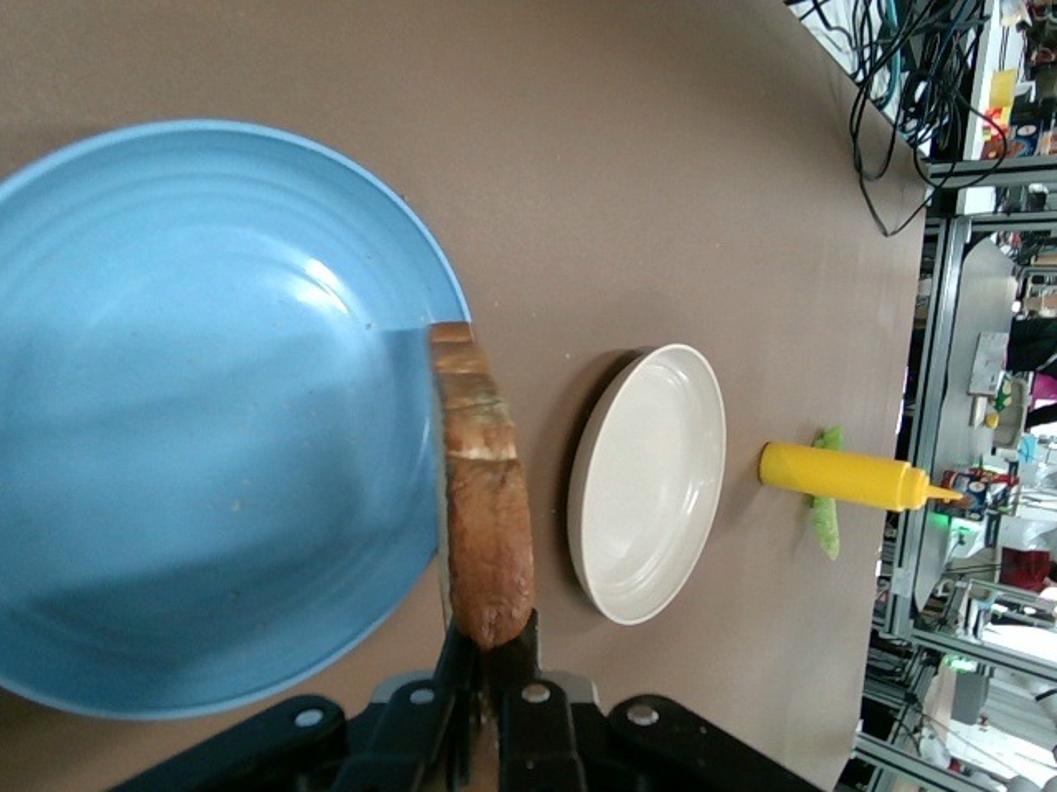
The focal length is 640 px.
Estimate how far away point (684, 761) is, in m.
0.096
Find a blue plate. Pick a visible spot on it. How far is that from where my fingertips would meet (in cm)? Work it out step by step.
Where the fingertips would meet: at (493, 644), depth ≈ 16.4 cm
Blue plate: at (222, 296), depth ≈ 22.6 cm
Forward = object depth - fingertip depth = 22.6 - 16.4 = 6.2 cm
Right of the fingertips ≈ -10.0 cm
Down from the fingertips ≈ -10.0 cm
Total distance = sqrt(forward^2 + right^2 + down^2) = sqrt(6.2^2 + (-10.0)^2 + (-10.0)^2) = 15.4 cm
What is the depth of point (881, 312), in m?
1.081
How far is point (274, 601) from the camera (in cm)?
25.3
